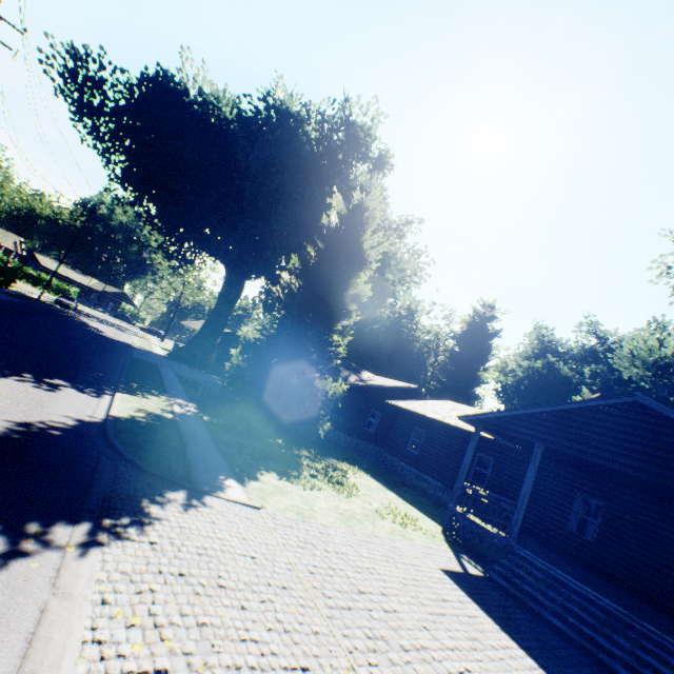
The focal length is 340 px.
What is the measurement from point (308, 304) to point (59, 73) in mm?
31178

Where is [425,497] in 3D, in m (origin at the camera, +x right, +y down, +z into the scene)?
(5.22, 9.42, 19.77)

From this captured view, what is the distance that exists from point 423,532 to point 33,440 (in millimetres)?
11582

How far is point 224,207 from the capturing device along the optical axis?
106 feet

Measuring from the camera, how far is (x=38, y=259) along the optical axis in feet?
237

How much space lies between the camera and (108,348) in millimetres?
24125

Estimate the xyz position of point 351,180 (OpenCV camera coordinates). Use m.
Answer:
(1.82, -20.03, 43.16)

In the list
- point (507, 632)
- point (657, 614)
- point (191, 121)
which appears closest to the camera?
point (507, 632)

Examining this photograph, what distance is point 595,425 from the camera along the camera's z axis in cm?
1084

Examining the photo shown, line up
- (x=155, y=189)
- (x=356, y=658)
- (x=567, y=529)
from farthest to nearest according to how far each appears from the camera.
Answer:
(x=155, y=189) > (x=567, y=529) > (x=356, y=658)

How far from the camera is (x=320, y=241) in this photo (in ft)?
56.7

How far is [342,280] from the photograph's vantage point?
1609cm

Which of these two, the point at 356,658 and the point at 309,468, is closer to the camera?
the point at 356,658

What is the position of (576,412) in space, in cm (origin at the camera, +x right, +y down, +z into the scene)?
(813, 256, 1144)

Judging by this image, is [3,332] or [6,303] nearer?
[3,332]

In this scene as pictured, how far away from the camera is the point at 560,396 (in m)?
52.9

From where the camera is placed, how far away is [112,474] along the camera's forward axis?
21.4 ft

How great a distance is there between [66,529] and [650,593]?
1742 cm

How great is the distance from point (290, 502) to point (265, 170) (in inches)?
1267

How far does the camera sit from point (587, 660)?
752cm

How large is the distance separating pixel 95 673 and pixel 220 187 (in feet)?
113

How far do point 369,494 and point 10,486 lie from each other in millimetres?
12125

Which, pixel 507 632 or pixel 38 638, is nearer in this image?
pixel 38 638
